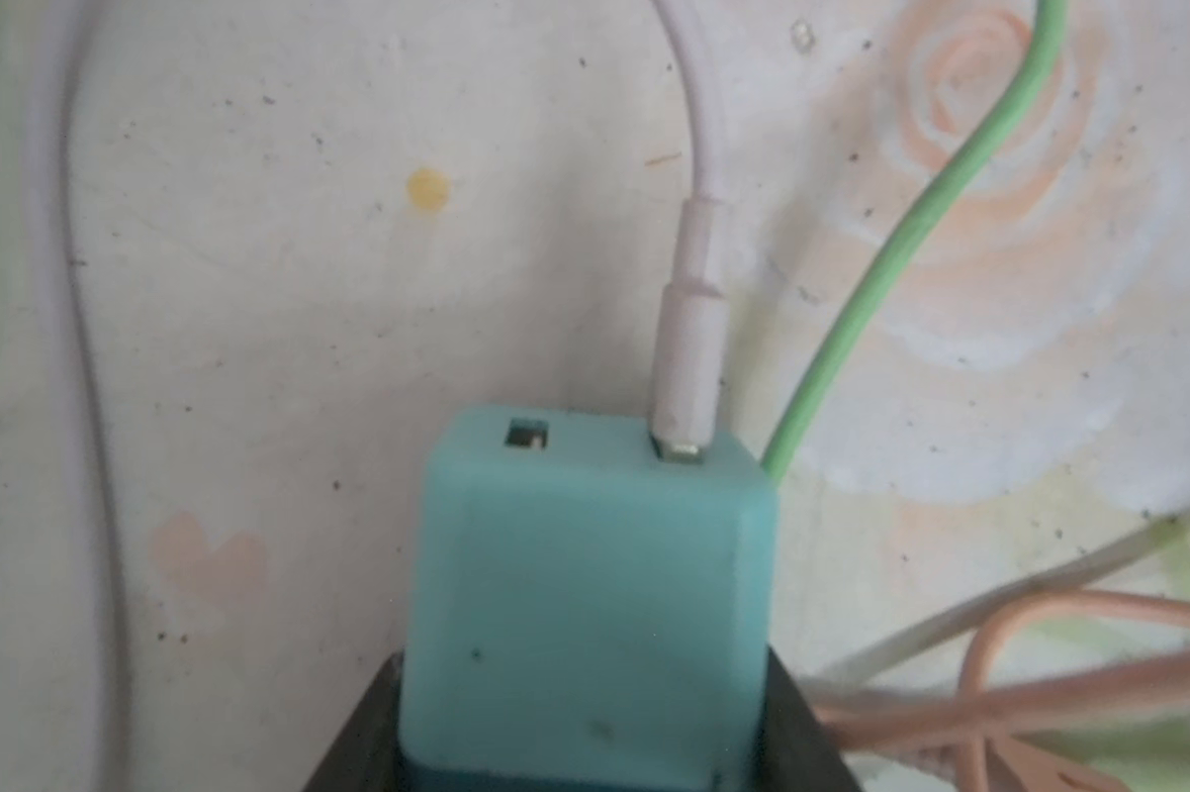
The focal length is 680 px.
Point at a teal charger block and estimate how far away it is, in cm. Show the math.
Position in the image: (597, 559)
Opposite edges: (409, 629), (766, 661)
Size in pixels = √((766 - 409)² + (661 - 629)²) = 358 px
True size ≈ 3.9 cm
Depth = focal length · true size / size in pixels = 680 · 3.9 / 358 = 7.4 cm
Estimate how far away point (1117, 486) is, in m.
0.111
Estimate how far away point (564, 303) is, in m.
0.102
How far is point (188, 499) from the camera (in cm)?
9.8
